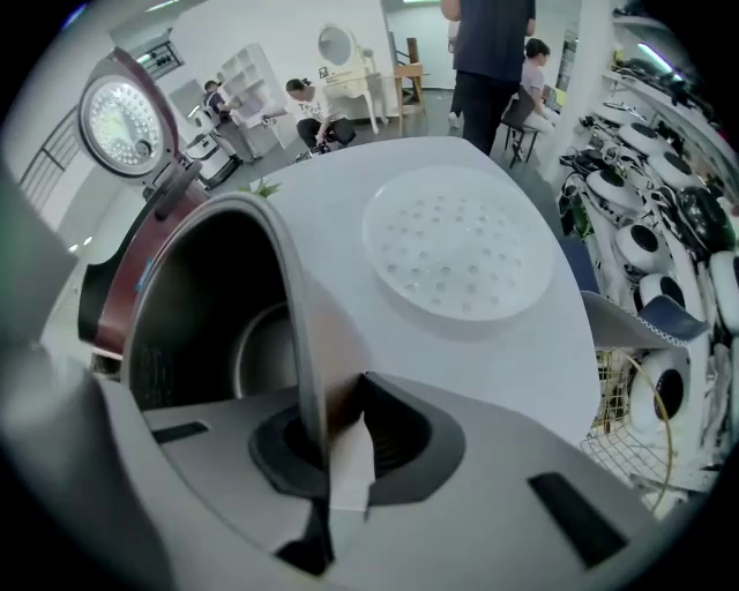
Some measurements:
Which of the surface at (491,248) and the surface at (319,133) is at the greater distance from the camera?

surface at (319,133)

what depth is the surface at (460,343) at
(Unit: cm) Number only.

16.4

Find the distance between the white perforated steamer tray and the camera. (Unit: cm) Number only.

20.1

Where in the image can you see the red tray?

no red tray in view

